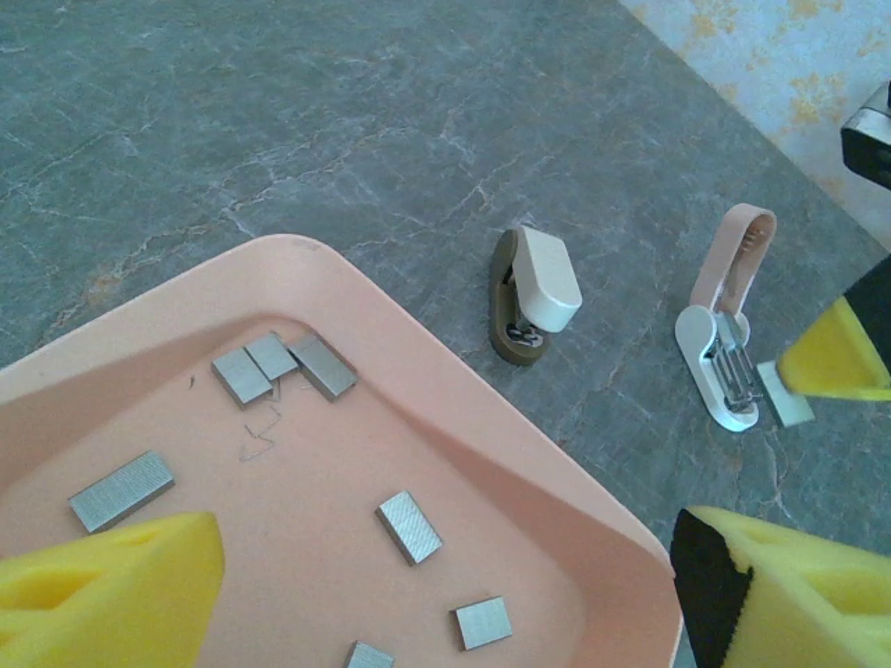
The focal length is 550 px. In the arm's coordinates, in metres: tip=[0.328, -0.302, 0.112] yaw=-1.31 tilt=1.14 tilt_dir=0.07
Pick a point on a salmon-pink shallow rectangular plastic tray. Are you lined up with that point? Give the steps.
Salmon-pink shallow rectangular plastic tray: pixel (536, 536)
Spot straight below the gripper: (330, 627)
Gap right in the image ≈ 0.071 m
Gap up in the image ≈ 0.034 m
Image right, in the arm's axes = (cos(yaw), sin(yaw)) = (cos(-1.31), sin(-1.31)) = (0.258, -0.966)
Image up, in the arm's axes = (-sin(yaw), cos(yaw)) = (0.966, 0.258)
Move = gap right × image right + gap up × image up = 0.071 × (0.258, -0.966) + 0.034 × (0.966, 0.258) = (0.051, -0.060) m
New position = tip + move = (0.328, -0.302) + (0.051, -0.060) = (0.379, -0.362) m
Length of the move = √(0.051² + (-0.060)²) = 0.079 m
Lined up (within 0.02 m)? 0.079 ≥ 0.02, so no
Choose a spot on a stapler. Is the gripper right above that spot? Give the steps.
Stapler: pixel (533, 285)
Spot straight below the gripper: (330, 627)
Gap right in the image ≈ 0.061 m
Gap up in the image ≈ 0.125 m
Image right, in the arm's axes = (cos(yaw), sin(yaw)) = (cos(-1.31), sin(-1.31)) = (0.258, -0.966)
Image up, in the arm's axes = (-sin(yaw), cos(yaw)) = (0.966, 0.258)
Move = gap right × image right + gap up × image up = 0.061 × (0.258, -0.966) + 0.125 × (0.966, 0.258) = (0.136, -0.027) m
New position = tip + move = (0.328, -0.302) + (0.136, -0.027) = (0.464, -0.329) m
Length of the move = √(0.136² + (-0.027)²) = 0.139 m
Lined up (within 0.02 m)? 0.139 ≥ 0.02, so no
